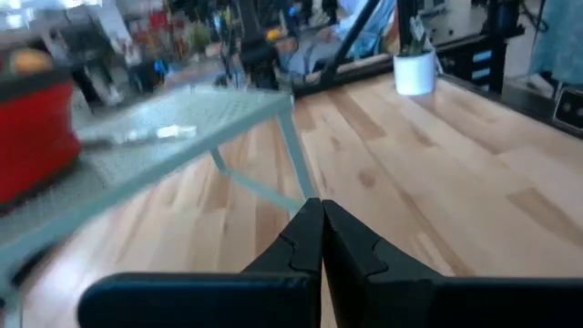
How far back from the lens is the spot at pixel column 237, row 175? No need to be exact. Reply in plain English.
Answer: The range from the camera to the spot at pixel column 237, row 175 is 486 millimeters.
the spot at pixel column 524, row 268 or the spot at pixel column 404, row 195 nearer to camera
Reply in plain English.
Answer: Out of the spot at pixel column 524, row 268 and the spot at pixel column 404, row 195, closest to the camera is the spot at pixel column 524, row 268.
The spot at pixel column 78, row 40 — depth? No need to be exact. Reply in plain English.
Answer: The picture puts the spot at pixel column 78, row 40 at a depth of 3536 millimeters.
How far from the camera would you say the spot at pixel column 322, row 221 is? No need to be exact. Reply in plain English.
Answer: Measured from the camera, the spot at pixel column 322, row 221 is 86 millimeters away.
